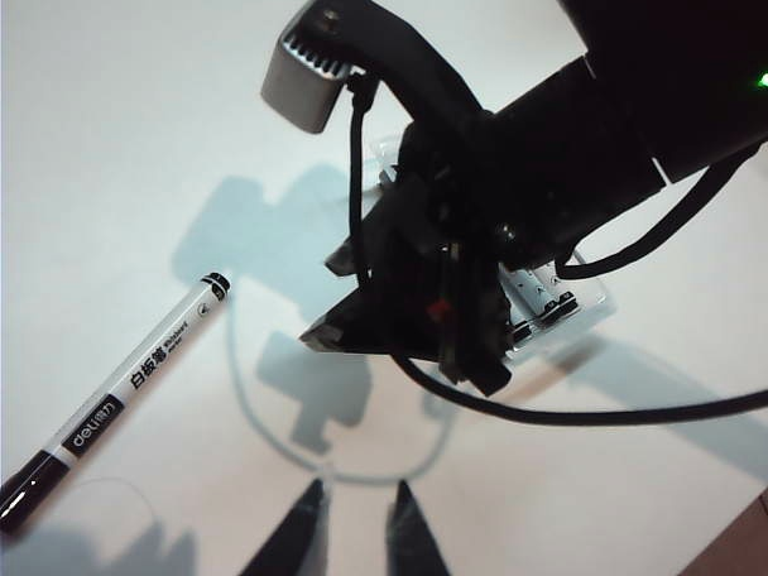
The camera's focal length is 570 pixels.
How far should the hand move laterally to line up with the marker at <38, 478>? Use inches.
=> left: 5.8
How deep is the marker at <38, 478> relative to the fingertips, in the gripper's pointing direction? Use inches.
=> 4.0
